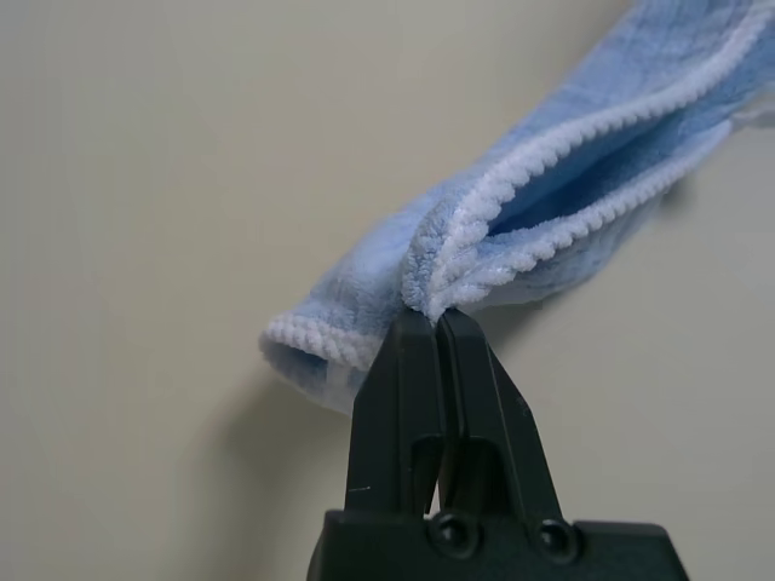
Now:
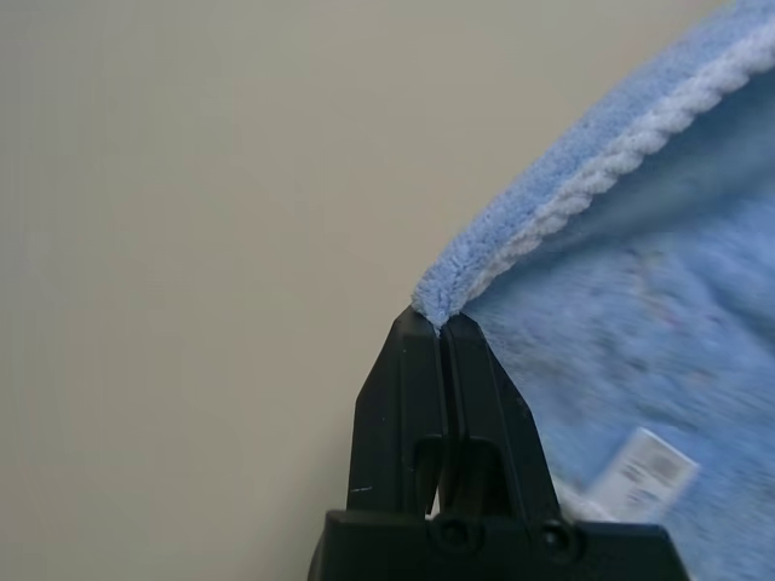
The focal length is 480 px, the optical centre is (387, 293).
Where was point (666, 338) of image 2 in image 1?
hidden
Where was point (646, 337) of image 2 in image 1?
hidden
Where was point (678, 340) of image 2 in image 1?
hidden
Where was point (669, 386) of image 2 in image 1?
hidden
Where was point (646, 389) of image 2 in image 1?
hidden
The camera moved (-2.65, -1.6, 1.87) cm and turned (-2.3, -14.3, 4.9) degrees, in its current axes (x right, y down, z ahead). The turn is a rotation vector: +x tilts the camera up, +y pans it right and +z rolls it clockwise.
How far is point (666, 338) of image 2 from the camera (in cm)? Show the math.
Same point in image 1: hidden, so can't triangulate
Depth by eye: about 15.2 cm
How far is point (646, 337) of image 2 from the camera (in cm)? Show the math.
Same point in image 1: hidden, so can't triangulate
Depth by eye: about 15.2 cm
